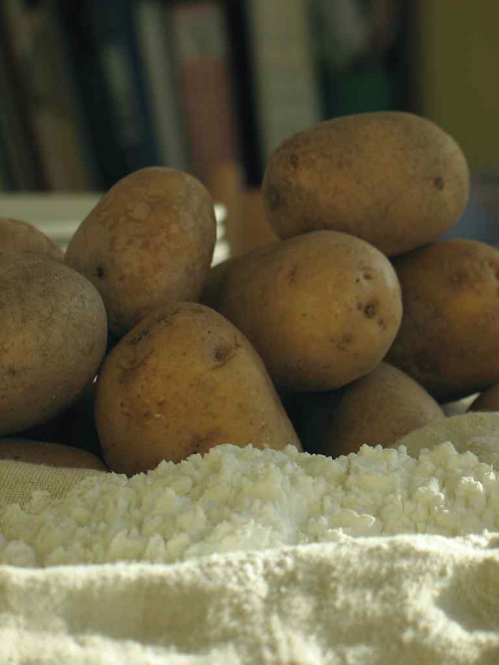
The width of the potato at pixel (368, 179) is 2.1 in.
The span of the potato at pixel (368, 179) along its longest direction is 3.3 in.
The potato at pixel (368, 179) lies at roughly 21.8 in from the camera.
